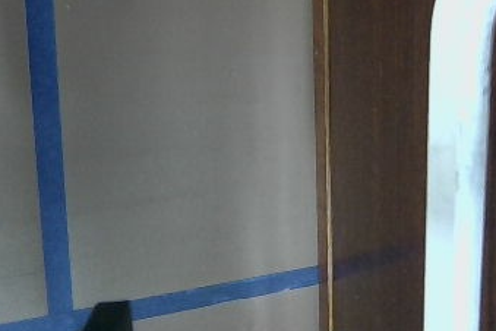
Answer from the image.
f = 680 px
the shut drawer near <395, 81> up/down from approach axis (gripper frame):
44 millimetres up
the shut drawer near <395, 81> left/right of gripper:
Right
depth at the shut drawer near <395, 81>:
237 millimetres
